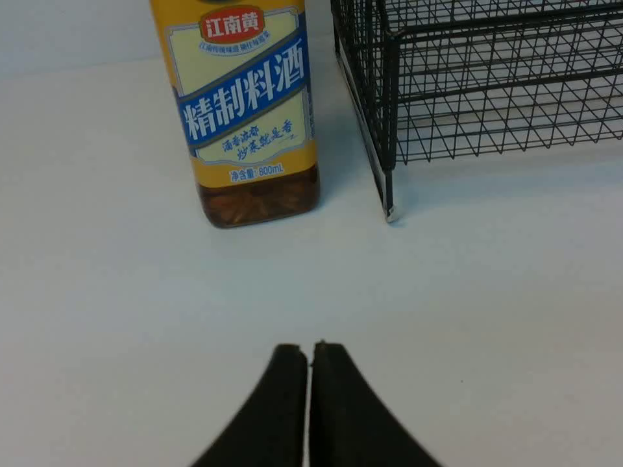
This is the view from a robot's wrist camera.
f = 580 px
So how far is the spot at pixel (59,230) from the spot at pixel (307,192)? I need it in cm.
Approx. 16.2 centimetres.
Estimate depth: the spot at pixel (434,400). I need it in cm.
Approx. 26.9 centimetres.
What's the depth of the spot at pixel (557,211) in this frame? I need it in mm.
Approx. 359 millimetres.
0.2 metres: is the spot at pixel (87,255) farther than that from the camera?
Yes.
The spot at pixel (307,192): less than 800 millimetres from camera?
Yes.
